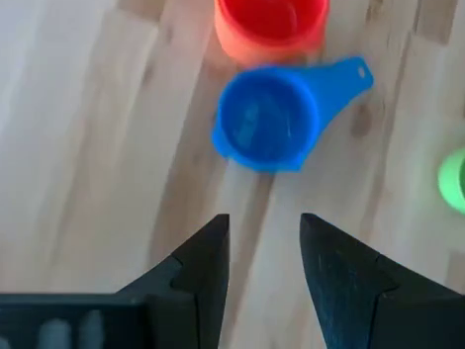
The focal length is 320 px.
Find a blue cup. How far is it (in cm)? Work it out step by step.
Pixel: (282, 102)
Opposite edges: (288, 67), (299, 169)
Apparent size = sqrt((299 - 288)^2 + (169 - 67)^2) = 103 px
Actual size: about 7.7 cm
Depth = focal length * actual size / apparent size = 320 * 7.7 / 103 = 23.9 cm
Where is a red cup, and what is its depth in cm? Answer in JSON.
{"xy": [269, 23], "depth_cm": 27.7}
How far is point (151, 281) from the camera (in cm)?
6.2
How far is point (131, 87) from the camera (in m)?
0.27
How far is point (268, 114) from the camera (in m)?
0.27
